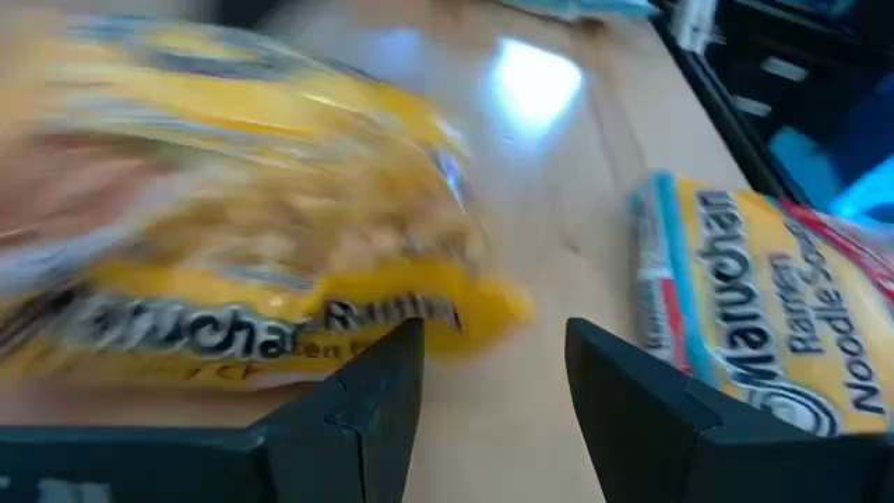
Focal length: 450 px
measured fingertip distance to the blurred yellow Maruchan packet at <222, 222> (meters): 0.07
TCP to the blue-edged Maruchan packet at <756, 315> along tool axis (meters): 0.03
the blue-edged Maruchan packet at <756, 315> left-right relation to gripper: right
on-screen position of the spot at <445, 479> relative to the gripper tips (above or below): below
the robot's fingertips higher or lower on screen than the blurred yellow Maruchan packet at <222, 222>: lower
